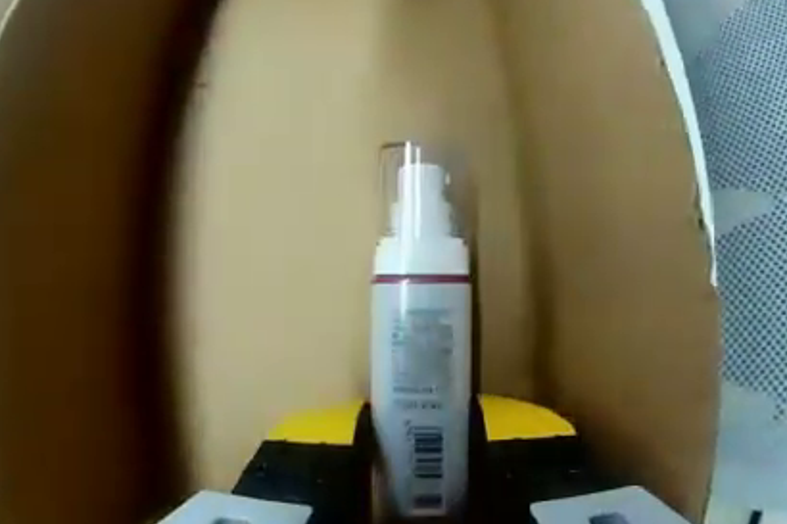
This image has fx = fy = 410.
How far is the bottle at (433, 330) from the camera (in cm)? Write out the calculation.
Real span ≈ 2.6 cm
Endpoints: (371, 330), (471, 330)
Span in pixels = 471 - 371 = 100 px
Depth = focal length · real span / span in pixels = 410 · 2.6 / 100 = 10.7 cm
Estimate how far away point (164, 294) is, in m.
0.120
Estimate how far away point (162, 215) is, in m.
0.126
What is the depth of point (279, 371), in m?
0.122
